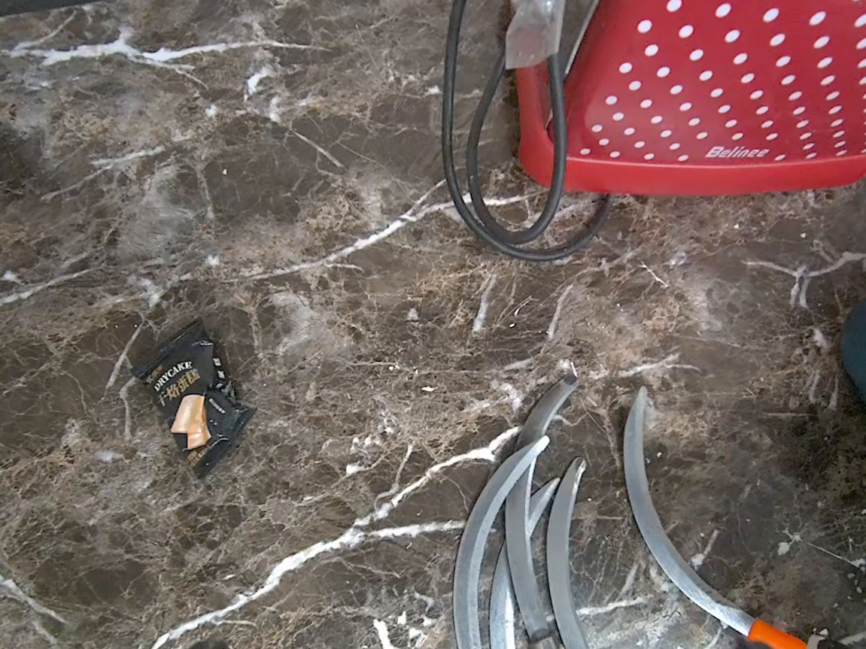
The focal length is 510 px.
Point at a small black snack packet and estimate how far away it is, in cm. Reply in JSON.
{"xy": [193, 390], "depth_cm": 30.9}
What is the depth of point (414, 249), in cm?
36.1
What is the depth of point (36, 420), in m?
0.32
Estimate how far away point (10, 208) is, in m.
0.34
